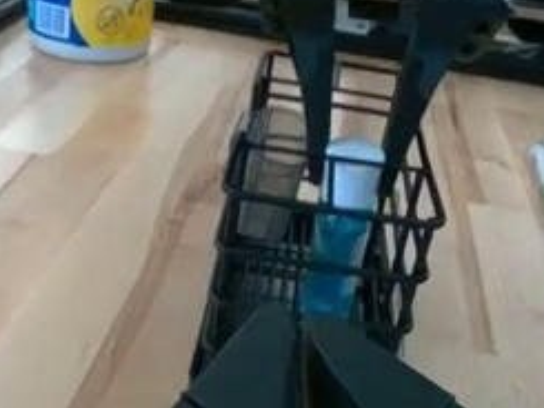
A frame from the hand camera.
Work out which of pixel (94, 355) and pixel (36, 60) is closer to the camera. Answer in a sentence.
It looks like pixel (94, 355) is nearer.

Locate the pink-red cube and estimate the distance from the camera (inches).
I can't spot any pink-red cube.

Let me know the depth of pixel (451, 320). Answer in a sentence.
That's 14.7 in.

